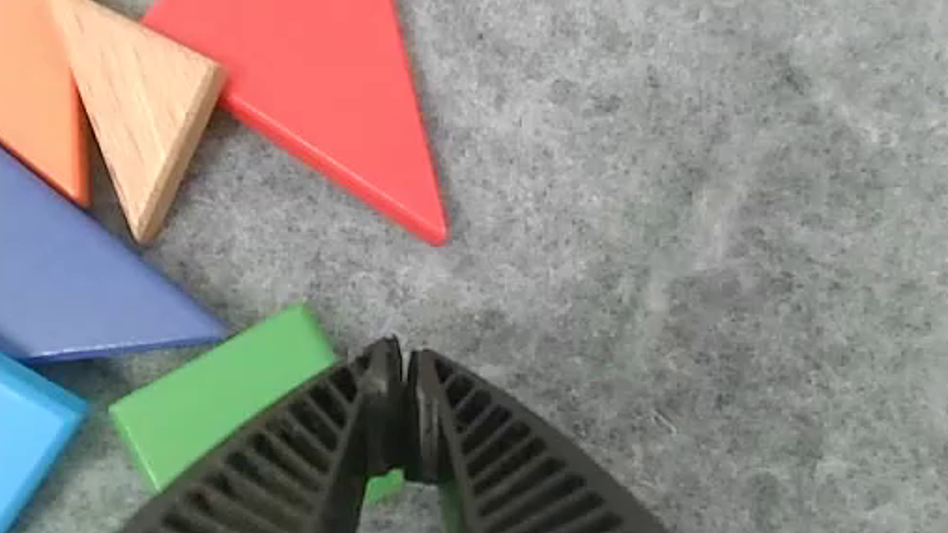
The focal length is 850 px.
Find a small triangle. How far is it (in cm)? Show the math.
Position in the image: (144, 100)
Edges: (88, 115), (220, 66)
Apparent span = √((220 − 88)² + (115 − 66)²) = 141 px
Actual span ≈ 2.4 cm
Depth = focal length × actual span ÷ apparent span = 850 × 2.4 ÷ 141 = 14.5 cm
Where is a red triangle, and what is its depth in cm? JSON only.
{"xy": [313, 43], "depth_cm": 15.9}
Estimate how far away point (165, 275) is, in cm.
14.6
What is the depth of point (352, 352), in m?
0.150
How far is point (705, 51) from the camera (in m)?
0.171
